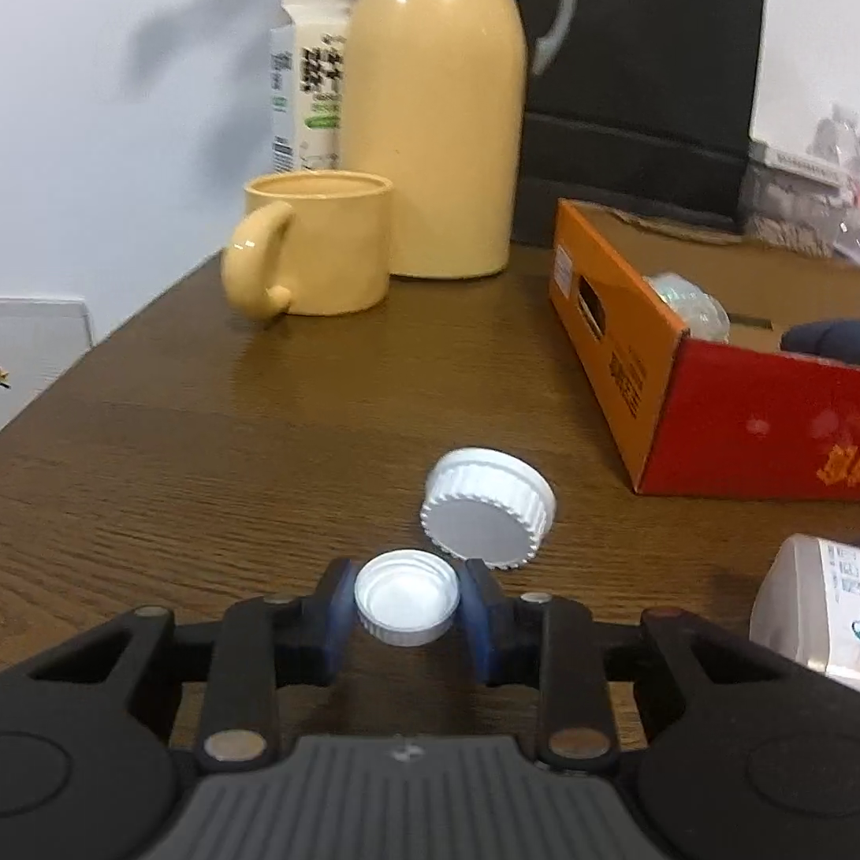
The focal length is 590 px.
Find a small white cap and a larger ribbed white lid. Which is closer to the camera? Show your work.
Small white cap: at (407, 597), depth ≈ 13.4 cm
Larger ribbed white lid: at (485, 508), depth ≈ 16.8 cm
Compare the depths: 13.4 < 16.8
Closer: small white cap
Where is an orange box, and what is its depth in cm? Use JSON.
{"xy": [768, 405], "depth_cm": 19.3}
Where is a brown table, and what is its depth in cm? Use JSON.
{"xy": [176, 454], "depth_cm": 23.3}
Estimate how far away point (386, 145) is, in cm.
37.2
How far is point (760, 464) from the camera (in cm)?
21.0
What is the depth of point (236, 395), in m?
0.274
